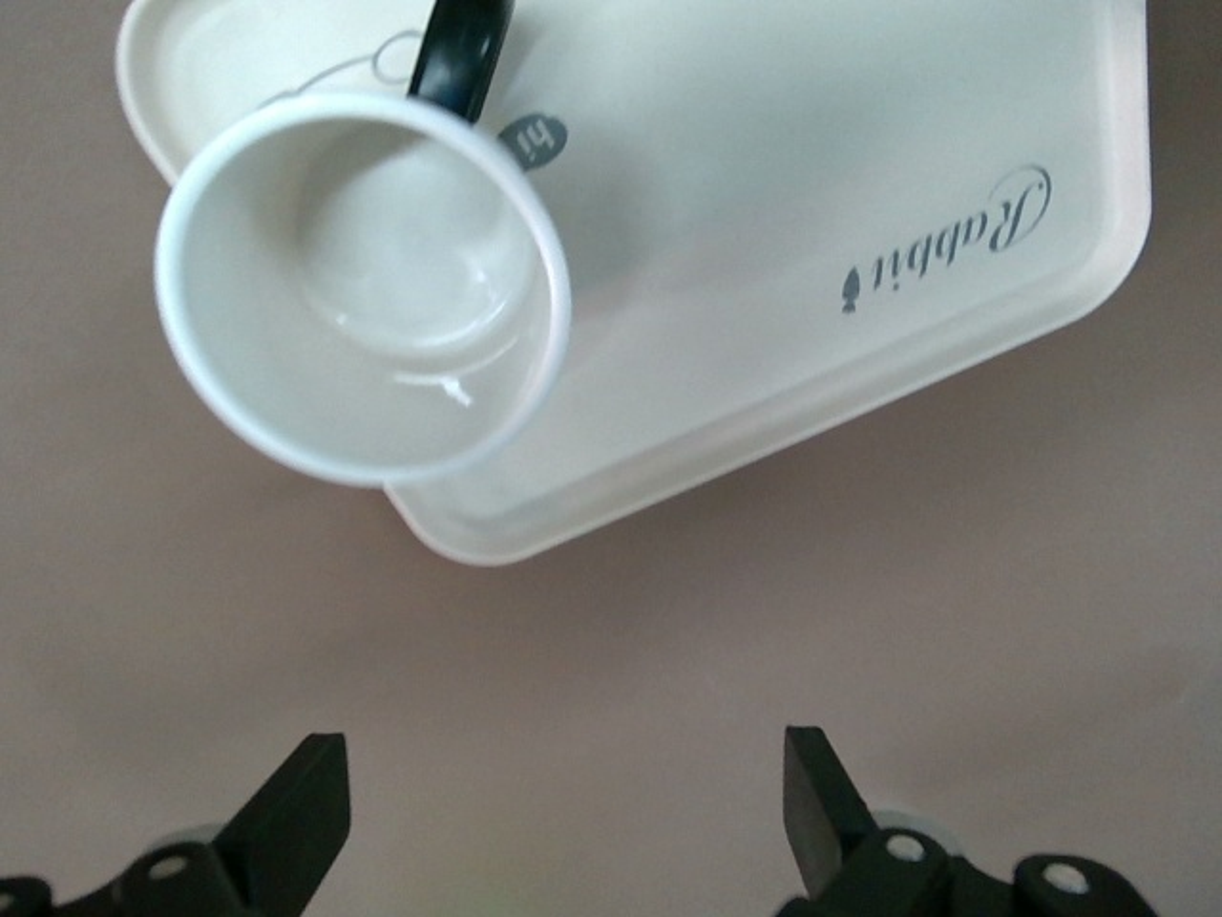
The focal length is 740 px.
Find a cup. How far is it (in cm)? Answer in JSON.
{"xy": [365, 289], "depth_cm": 25.7}
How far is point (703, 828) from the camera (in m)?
0.425
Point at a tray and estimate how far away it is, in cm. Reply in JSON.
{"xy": [860, 155], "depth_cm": 26.0}
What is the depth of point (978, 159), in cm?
26.5
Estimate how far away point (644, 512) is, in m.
0.320
